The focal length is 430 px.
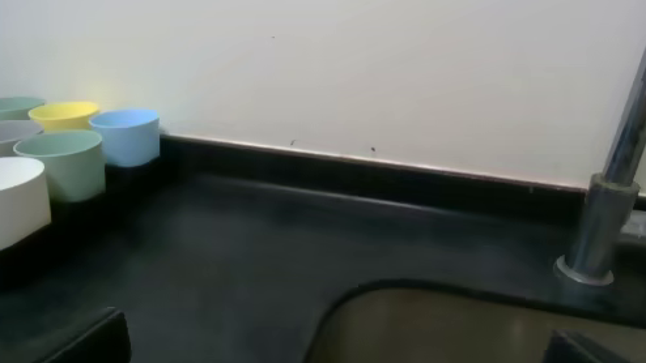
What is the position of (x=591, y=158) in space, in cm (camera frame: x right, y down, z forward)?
(30.4, -2.6, 47.1)

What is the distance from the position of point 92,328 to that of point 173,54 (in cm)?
50.9

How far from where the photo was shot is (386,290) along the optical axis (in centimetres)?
38.2

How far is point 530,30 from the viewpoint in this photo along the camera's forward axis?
437 millimetres

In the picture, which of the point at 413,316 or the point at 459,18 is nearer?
the point at 413,316

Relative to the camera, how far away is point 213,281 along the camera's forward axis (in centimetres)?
38.0

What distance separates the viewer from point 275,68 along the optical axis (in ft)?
1.700

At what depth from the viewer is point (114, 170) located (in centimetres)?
51.2

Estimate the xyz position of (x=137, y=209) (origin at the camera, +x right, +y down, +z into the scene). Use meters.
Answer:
(-0.210, 0.032, 0.490)

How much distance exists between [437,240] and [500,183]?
0.357 ft

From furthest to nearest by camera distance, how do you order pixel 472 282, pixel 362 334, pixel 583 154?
pixel 583 154
pixel 472 282
pixel 362 334

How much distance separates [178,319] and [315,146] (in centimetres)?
27.9

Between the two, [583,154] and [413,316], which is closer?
[413,316]

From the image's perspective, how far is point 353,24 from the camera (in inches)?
18.74

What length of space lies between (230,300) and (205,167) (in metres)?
0.258

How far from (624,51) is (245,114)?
427 millimetres

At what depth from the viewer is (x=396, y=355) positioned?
0.318 metres

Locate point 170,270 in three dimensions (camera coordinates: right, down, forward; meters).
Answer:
(-0.139, 0.082, 0.392)

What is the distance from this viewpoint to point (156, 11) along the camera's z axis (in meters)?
0.523

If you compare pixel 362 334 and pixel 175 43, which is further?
pixel 175 43

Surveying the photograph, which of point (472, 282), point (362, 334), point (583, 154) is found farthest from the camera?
point (583, 154)

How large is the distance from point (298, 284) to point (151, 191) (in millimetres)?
251

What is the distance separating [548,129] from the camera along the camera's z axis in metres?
0.470
